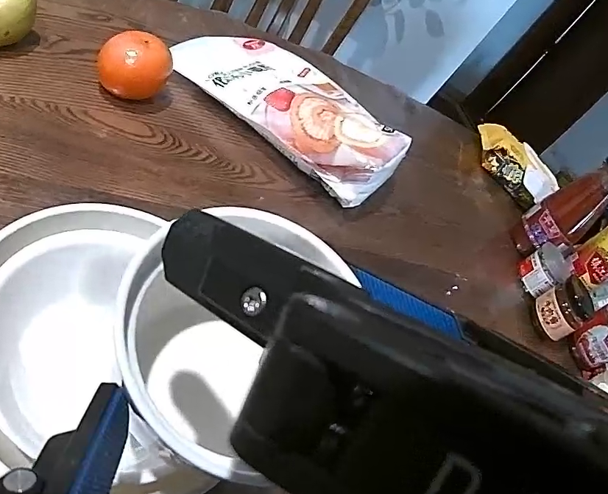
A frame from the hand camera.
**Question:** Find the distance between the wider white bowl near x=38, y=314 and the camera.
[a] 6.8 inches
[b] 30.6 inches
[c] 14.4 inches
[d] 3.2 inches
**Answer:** a

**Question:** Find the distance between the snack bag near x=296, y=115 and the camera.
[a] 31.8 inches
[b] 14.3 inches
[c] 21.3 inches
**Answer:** b

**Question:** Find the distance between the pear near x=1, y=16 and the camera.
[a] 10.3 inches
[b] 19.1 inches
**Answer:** a

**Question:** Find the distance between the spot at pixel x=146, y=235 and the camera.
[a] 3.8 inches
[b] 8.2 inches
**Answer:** b

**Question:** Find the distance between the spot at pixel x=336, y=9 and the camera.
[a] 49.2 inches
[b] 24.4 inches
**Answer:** a

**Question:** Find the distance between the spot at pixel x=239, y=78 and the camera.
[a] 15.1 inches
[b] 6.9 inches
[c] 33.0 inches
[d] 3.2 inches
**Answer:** a

